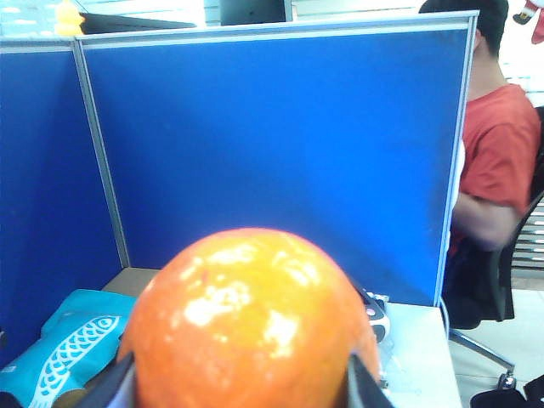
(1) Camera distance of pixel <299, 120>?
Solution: I'd estimate 59.2 cm.
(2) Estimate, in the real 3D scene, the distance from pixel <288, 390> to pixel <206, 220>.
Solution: About 64.4 cm.
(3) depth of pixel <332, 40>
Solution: Pixel <332, 40> sits about 53.6 cm away.
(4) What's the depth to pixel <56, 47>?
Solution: Somewhere near 60.5 cm.
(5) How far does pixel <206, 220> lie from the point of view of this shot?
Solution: About 71.0 cm.
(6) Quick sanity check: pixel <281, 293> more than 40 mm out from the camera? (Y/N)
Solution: Y
